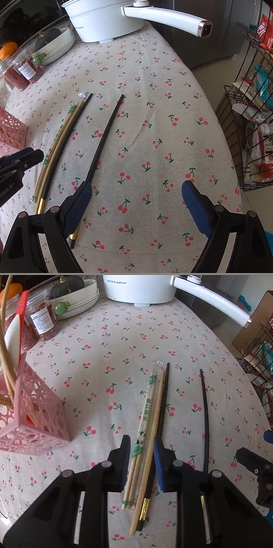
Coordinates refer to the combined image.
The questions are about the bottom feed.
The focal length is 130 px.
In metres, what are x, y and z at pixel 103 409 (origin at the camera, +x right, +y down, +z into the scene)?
(-0.044, -0.003, 0.167)

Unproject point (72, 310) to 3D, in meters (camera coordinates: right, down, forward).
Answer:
(-0.155, -0.237, 0.207)

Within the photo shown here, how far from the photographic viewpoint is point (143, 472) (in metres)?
0.139

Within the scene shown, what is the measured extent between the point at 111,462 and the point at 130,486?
74 millimetres

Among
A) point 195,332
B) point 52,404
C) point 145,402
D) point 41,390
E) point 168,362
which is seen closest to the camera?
point 41,390

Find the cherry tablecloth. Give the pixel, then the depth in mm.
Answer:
[109, 344], 207 mm

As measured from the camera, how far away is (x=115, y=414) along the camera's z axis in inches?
6.52

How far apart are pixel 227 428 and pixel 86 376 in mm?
232

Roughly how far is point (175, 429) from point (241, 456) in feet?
0.306

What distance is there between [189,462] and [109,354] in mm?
205

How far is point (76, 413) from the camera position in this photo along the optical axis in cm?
16.4

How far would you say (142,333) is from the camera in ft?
0.721

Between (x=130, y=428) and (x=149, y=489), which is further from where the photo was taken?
(x=130, y=428)

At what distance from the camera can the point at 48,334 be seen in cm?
20.0

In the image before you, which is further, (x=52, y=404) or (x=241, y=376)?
(x=241, y=376)

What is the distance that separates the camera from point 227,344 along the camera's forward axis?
687mm

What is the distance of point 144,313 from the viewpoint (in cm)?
24.6

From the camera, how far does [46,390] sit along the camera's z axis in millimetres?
124
